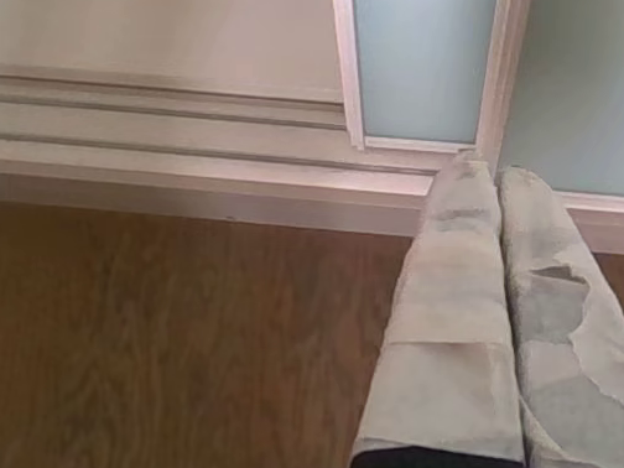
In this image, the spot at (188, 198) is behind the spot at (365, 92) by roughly 12.4 cm.
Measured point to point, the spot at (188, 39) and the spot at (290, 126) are 14.8 cm apart.
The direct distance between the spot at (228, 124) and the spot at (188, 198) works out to 8.2 cm.
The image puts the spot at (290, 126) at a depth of 78.5 cm.
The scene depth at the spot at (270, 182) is 76.3 cm.
